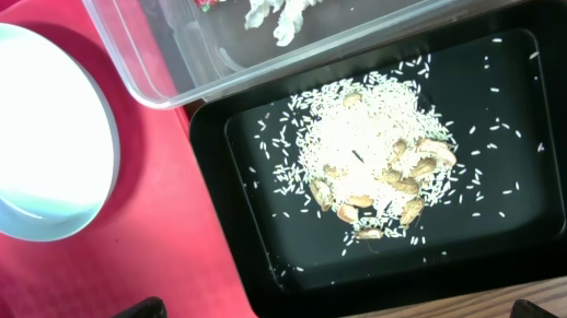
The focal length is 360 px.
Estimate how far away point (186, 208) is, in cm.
31.5
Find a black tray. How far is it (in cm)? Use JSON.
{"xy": [489, 251], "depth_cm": 28.8}
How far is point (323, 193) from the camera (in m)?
0.293
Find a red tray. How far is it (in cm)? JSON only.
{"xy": [149, 251], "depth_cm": 33.1}
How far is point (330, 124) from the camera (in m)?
0.280
